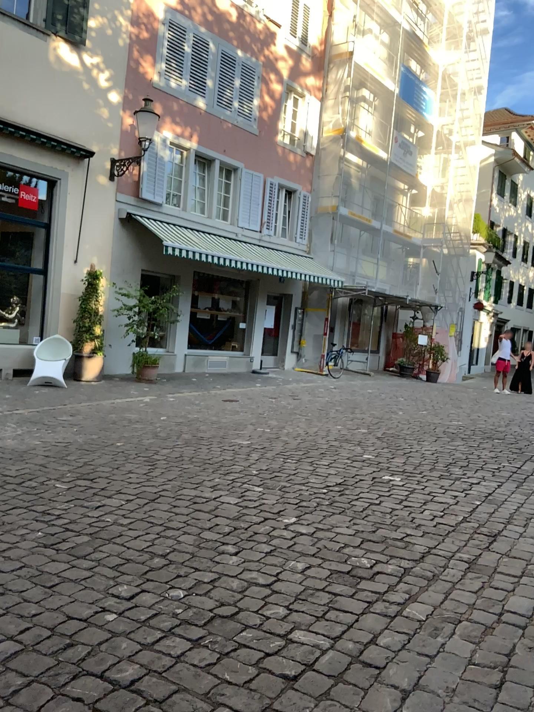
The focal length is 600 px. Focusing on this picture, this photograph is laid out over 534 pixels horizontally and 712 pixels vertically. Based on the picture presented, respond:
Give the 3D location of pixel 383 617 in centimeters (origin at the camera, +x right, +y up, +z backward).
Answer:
(49, -111, -245)

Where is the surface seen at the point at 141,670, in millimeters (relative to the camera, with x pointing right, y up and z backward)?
(-430, -1115, -2064)

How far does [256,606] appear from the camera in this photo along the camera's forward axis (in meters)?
2.54

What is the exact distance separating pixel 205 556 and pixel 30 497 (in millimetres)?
1558

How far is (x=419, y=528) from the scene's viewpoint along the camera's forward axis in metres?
3.52

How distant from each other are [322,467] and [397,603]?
229 cm

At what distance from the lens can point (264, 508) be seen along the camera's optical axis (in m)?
3.81

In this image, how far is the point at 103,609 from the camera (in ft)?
8.13

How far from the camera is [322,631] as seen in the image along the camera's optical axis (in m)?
2.34

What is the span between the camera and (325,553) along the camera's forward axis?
10.2 feet

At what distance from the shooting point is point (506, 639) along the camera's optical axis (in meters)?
2.32

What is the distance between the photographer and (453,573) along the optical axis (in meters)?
2.91

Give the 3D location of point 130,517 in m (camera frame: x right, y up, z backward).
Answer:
(-0.82, -1.02, -3.59)

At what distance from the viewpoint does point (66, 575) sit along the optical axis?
2.79 meters
